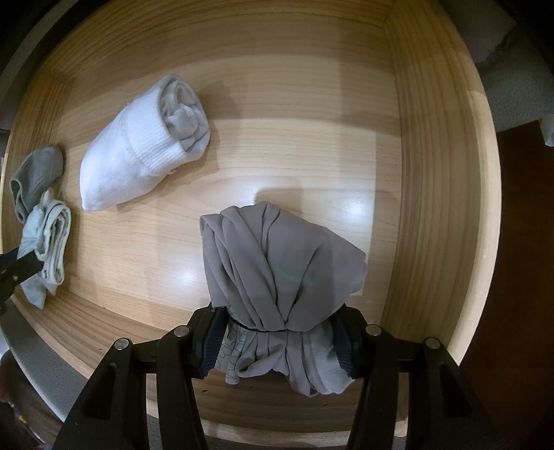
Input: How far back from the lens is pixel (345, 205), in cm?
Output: 15.3 cm
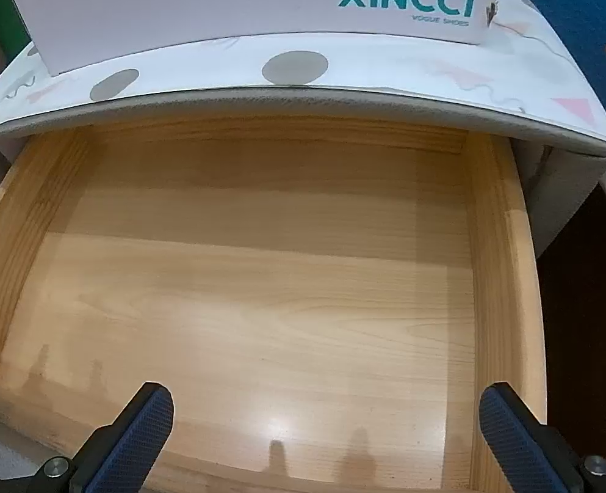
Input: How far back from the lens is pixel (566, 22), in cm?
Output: 38.1 cm
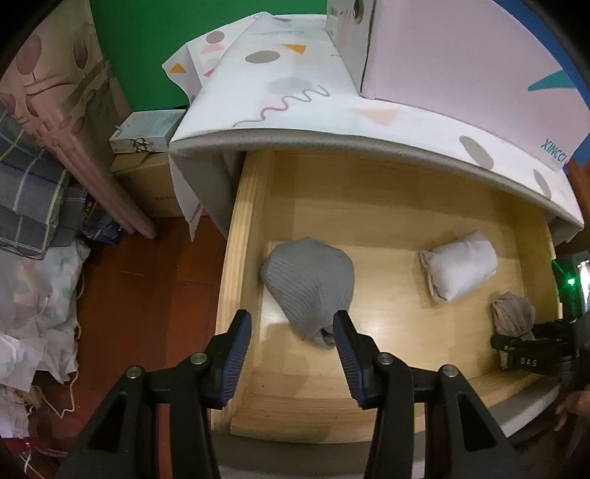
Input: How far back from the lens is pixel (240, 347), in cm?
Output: 9.5 cm
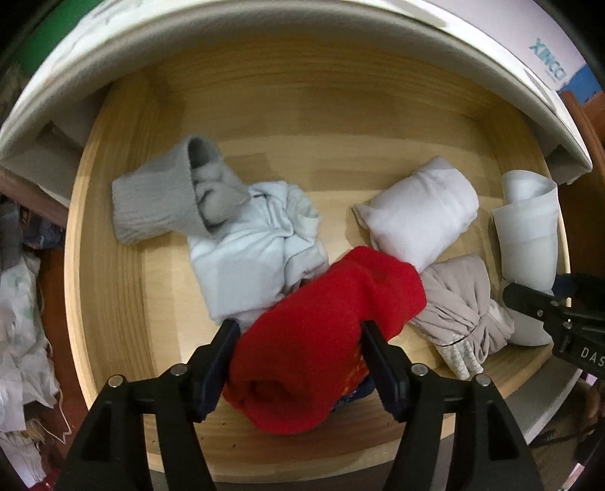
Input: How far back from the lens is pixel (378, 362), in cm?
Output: 8.0 cm
